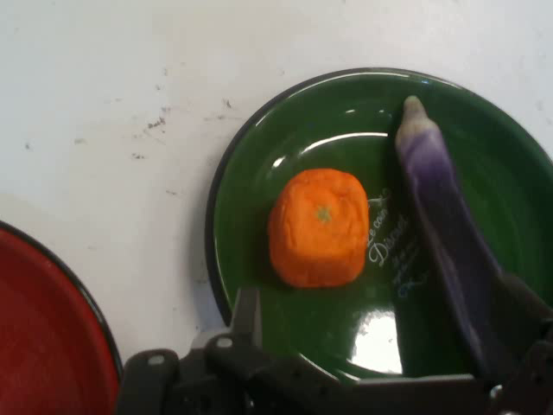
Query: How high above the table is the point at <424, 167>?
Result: 2.9 cm
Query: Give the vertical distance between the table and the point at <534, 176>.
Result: 2.2 cm
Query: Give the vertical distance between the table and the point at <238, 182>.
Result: 1.9 cm
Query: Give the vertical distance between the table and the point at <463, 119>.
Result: 2.0 cm
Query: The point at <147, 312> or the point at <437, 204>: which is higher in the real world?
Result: the point at <437, 204>
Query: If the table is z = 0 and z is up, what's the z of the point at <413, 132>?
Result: 2.7 cm
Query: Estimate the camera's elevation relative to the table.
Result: 30.3 cm
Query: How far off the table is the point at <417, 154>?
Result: 2.8 cm
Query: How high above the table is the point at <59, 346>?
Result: 1.7 cm
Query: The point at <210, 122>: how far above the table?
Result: 0.0 cm
